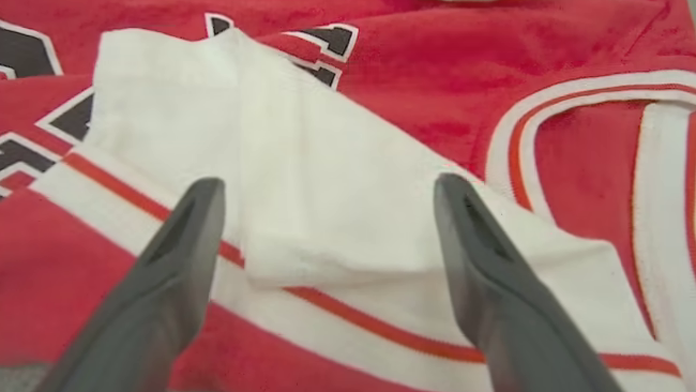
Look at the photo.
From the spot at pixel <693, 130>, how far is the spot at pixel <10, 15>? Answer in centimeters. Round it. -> 24 cm
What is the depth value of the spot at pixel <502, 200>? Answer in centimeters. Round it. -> 15 cm
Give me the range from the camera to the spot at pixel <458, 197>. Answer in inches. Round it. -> 4 in
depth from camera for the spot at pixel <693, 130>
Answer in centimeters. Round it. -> 17 cm
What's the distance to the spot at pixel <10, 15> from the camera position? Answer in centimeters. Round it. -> 18 cm
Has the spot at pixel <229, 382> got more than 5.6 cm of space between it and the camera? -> Yes
